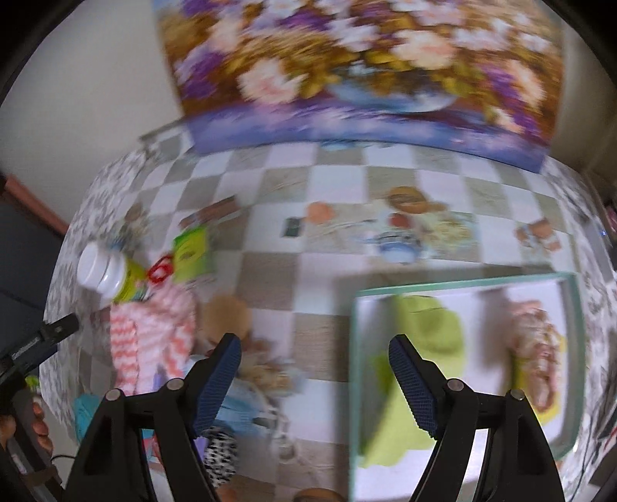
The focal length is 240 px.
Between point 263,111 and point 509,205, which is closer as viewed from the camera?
point 509,205

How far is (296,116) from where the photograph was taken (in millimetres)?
274

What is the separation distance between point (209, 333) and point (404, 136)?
348mm

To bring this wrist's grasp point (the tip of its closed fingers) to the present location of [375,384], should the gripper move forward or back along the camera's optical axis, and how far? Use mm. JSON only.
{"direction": "forward", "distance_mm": 55}

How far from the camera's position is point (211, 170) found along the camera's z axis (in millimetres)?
318

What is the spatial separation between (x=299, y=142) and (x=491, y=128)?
0.944 ft

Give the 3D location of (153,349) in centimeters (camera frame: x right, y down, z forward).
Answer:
(-18.6, 9.1, 22.1)

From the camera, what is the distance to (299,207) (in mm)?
265

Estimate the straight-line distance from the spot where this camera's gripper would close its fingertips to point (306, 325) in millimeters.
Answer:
91

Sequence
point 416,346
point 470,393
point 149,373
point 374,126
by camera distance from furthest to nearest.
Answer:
point 374,126 > point 149,373 > point 416,346 > point 470,393

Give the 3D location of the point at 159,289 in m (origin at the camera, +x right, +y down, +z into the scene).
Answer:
(-0.192, 0.022, 0.251)

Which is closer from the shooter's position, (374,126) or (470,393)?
(470,393)

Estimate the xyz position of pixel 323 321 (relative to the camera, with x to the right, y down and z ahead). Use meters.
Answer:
(0.010, 0.047, 0.218)

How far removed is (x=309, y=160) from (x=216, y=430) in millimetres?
326

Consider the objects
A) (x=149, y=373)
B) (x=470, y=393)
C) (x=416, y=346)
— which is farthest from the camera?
(x=149, y=373)

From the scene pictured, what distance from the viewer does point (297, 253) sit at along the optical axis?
0.807 feet

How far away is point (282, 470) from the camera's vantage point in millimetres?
170

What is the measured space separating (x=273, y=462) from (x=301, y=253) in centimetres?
21.9

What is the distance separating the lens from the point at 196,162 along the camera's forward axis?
0.336 meters

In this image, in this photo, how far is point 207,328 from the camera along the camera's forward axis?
0.762 ft

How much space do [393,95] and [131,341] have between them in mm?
455

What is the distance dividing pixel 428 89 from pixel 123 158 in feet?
2.253

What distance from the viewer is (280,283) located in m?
0.238

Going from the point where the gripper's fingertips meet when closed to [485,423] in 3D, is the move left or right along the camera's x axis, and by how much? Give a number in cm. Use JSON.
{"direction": "right", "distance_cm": 5.9}

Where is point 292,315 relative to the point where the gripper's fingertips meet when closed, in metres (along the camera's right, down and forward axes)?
(-0.020, 0.006, 0.095)

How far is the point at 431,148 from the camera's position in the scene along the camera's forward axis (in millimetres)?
274

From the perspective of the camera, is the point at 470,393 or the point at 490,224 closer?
the point at 470,393
